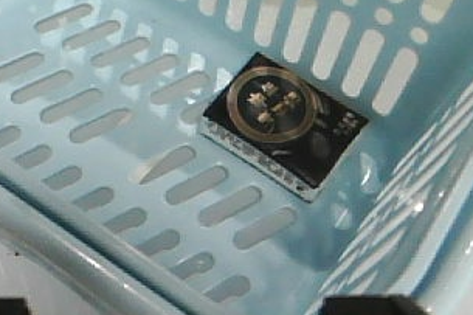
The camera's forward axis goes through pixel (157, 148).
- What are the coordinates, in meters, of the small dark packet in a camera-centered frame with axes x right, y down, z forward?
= (0.061, -0.016, 0.409)
